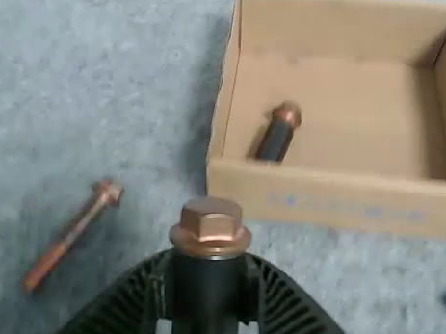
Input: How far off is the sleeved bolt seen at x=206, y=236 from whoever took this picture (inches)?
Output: 4.3
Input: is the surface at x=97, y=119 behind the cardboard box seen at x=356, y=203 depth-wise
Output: yes
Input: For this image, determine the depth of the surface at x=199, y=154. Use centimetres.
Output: 28.8
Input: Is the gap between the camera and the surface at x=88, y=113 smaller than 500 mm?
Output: yes
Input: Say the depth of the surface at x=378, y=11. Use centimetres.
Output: 30.0
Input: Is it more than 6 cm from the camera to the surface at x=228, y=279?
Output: yes
